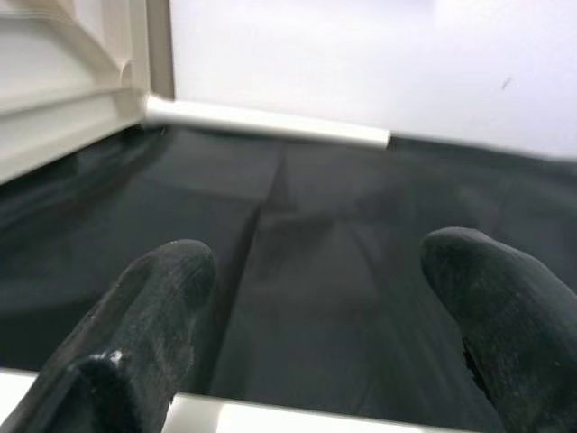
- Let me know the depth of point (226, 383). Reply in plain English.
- 5.7 in or so.
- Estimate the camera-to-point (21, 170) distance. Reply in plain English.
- The camera is 12.7 in from point (21, 170).
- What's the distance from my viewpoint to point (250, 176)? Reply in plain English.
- 15.5 in.
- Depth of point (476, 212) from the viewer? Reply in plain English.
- Maybe 13.7 in.
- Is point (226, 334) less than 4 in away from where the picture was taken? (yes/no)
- No
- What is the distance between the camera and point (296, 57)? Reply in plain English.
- 23.1 in or so.
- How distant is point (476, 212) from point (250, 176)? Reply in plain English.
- Roughly 9.0 in in a straight line.
